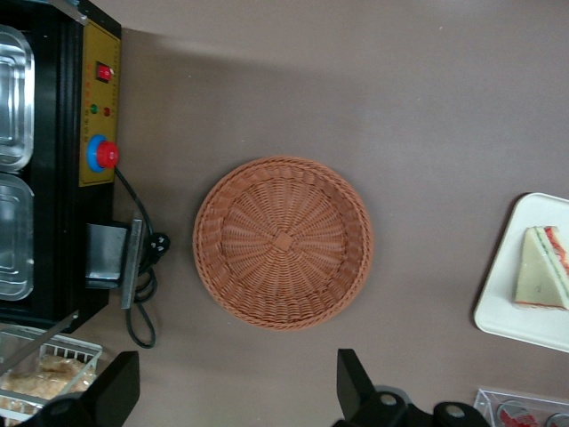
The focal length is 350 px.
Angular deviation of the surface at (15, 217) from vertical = 81 deg
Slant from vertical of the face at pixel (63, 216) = 43 deg
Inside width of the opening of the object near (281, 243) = 27.1 cm
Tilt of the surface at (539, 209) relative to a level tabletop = 1 deg
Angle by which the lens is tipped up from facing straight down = 10 deg
